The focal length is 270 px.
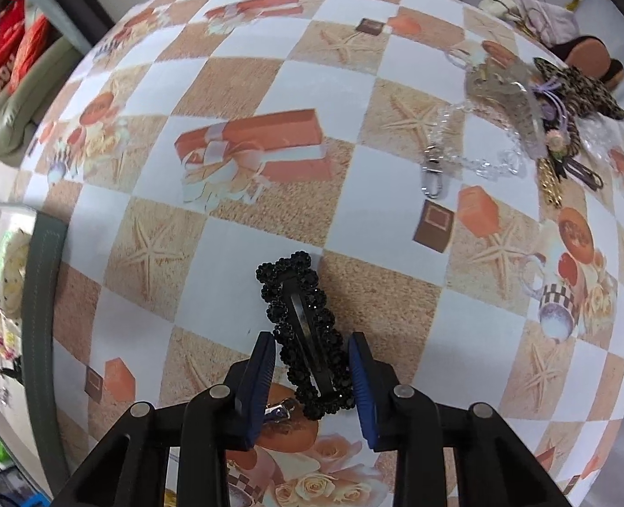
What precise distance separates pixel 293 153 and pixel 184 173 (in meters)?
0.068

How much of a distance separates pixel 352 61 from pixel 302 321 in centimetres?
17.7

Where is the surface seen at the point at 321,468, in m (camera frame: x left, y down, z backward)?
(-0.006, 0.119, -0.117)

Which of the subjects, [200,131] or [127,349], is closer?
[127,349]

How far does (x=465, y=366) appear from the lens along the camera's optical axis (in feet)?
0.403

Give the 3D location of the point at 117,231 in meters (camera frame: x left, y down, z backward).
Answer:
(0.129, -0.017, -0.146)

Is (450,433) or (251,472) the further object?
(251,472)

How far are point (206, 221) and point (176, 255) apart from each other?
0.026 meters

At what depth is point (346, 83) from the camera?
0.507ft

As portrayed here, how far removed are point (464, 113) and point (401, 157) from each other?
0.069 meters

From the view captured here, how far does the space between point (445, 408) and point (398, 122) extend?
0.153m

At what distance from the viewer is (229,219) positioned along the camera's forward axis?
14.2 cm

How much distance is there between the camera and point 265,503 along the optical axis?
11.2 centimetres

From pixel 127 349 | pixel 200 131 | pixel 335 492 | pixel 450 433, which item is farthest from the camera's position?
pixel 200 131

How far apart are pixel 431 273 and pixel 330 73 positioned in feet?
0.477

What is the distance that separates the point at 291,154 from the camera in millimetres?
147

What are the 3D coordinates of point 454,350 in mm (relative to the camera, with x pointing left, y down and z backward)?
(-77, 51, -125)

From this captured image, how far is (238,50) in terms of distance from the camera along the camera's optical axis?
6.55 inches

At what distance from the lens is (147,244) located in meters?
0.143

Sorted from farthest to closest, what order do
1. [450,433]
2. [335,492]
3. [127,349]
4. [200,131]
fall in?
[200,131] > [127,349] > [335,492] > [450,433]

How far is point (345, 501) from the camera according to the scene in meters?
0.111

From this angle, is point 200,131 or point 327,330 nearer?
point 327,330

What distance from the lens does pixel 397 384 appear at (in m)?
0.079
